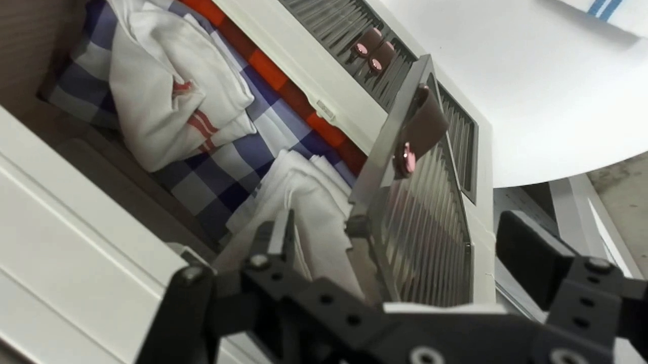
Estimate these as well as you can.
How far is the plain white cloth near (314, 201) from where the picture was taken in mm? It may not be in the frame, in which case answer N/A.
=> 343
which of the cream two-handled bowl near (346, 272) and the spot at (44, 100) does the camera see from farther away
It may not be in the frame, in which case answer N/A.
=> N/A
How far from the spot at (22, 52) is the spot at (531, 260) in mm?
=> 416
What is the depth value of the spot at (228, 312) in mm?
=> 110
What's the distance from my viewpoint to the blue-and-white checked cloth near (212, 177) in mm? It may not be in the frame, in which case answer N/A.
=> 437
